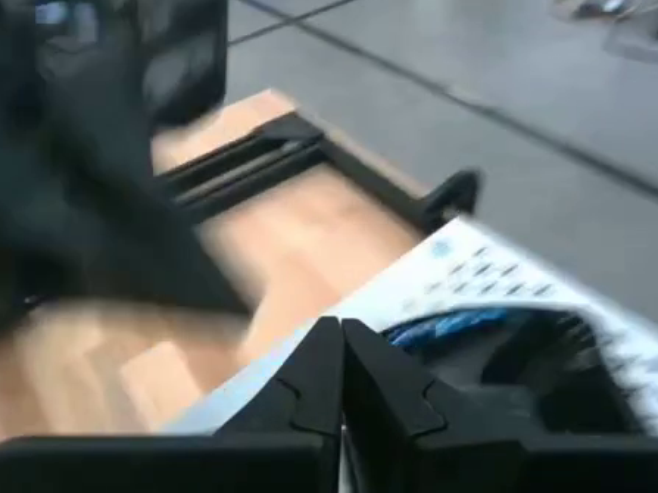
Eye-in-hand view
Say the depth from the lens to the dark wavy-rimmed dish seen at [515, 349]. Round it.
~0.19 m
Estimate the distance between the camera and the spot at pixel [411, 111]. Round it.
~2.15 m
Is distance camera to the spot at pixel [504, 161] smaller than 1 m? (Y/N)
N
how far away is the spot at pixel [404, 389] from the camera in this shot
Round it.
~0.07 m
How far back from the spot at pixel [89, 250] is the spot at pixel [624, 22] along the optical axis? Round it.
~2.44 m
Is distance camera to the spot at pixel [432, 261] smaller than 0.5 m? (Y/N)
Y
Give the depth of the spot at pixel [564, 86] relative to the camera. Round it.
~2.19 m
